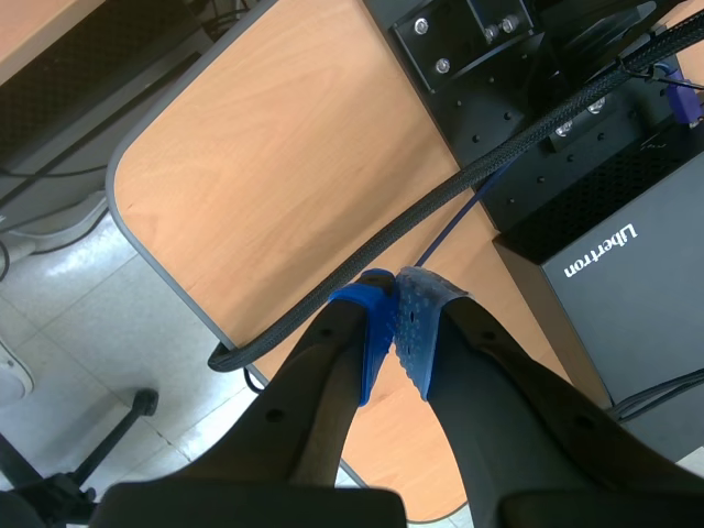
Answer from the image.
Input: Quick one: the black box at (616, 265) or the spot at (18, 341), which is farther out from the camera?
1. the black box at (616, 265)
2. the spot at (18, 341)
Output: 2
